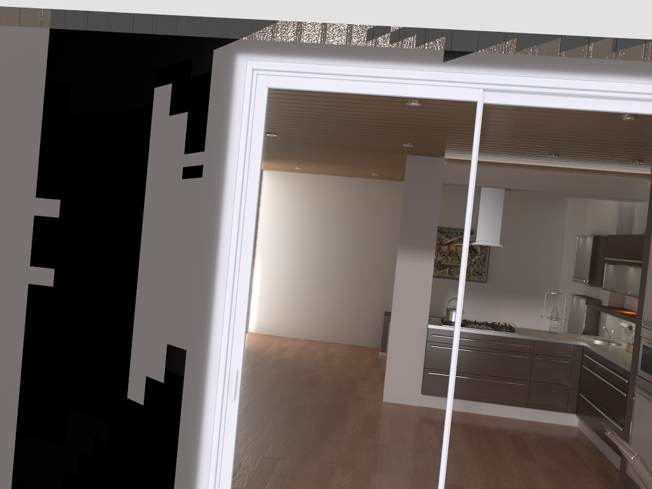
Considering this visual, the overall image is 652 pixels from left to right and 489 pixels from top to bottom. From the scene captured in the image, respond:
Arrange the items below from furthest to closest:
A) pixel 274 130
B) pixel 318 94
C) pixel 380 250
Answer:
pixel 380 250 > pixel 274 130 > pixel 318 94

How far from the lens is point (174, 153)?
284cm

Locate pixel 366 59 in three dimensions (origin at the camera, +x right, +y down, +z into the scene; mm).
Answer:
(195, -890, 2718)

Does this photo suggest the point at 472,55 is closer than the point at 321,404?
Yes

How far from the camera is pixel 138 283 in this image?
9.42 ft

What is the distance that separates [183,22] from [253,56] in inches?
16.0

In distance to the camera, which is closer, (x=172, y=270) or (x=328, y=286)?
(x=172, y=270)

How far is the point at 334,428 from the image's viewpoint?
17.0 ft

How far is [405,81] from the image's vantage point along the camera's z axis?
272 centimetres

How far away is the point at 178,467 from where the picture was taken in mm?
2859

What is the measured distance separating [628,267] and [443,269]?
3607 millimetres

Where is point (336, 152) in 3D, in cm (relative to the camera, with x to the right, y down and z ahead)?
(12, -105, 645)

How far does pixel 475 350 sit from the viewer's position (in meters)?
5.97

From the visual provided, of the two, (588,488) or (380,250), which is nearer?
(588,488)

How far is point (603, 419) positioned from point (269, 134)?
4.10m

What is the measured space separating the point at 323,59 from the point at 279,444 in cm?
322

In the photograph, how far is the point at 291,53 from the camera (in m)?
2.76

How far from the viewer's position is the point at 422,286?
20.0 feet

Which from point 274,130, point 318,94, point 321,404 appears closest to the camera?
point 318,94

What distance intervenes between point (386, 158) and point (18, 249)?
438cm

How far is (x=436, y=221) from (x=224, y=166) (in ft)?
12.1

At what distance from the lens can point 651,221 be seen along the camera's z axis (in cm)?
446

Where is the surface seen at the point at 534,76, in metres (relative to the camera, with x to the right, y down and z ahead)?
(0.97, -0.78, 2.63)
